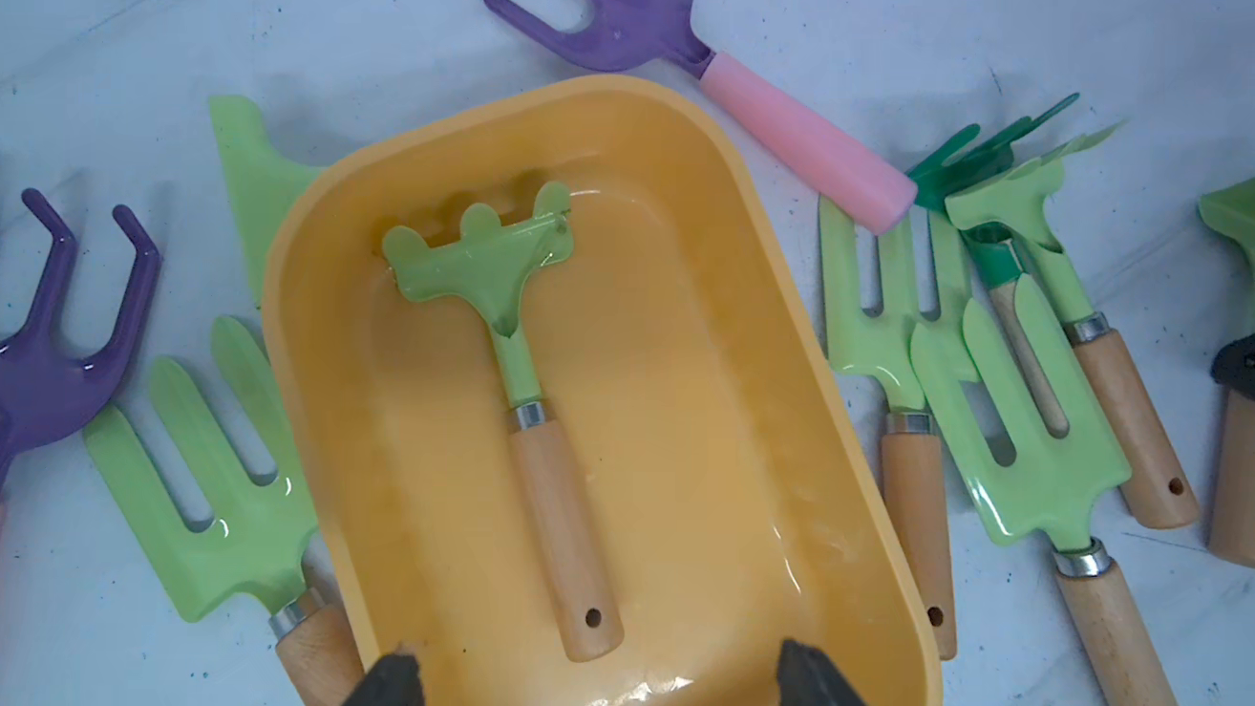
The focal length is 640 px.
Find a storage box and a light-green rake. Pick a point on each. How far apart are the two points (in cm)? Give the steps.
Storage box: pixel (727, 434), depth ≈ 26.2 cm
Light-green rake: pixel (521, 374), depth ≈ 24.8 cm
Gap in the image plane ≈ 8.6 cm
Depth gap = 26.2 − 24.8 = 1.4 cm
Total distance = √(gap in the image plane² + depth gap²) = √(8.6² + 1.4²) = 8.7 cm
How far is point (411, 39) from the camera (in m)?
0.280
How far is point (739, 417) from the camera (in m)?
0.261
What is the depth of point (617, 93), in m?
0.215
